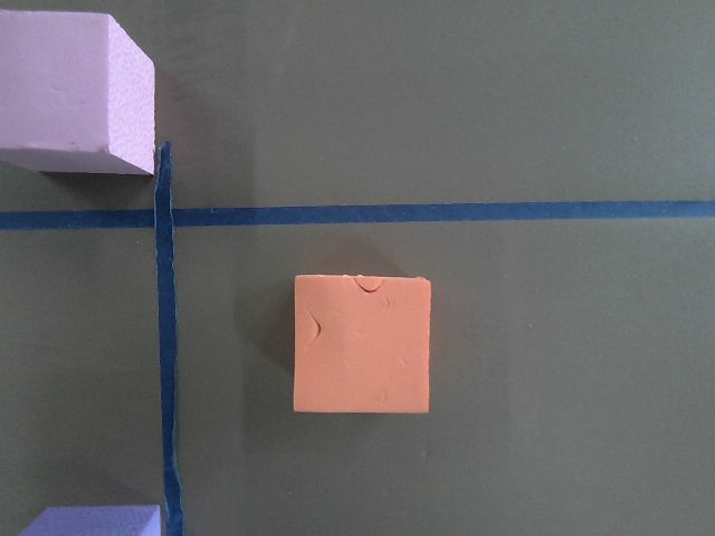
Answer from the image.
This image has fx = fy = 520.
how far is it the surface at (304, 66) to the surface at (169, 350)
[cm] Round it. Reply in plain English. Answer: About 17 centimeters.
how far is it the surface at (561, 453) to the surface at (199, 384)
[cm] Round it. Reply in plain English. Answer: About 21 centimeters.
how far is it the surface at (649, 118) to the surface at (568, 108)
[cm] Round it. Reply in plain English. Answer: About 5 centimeters.
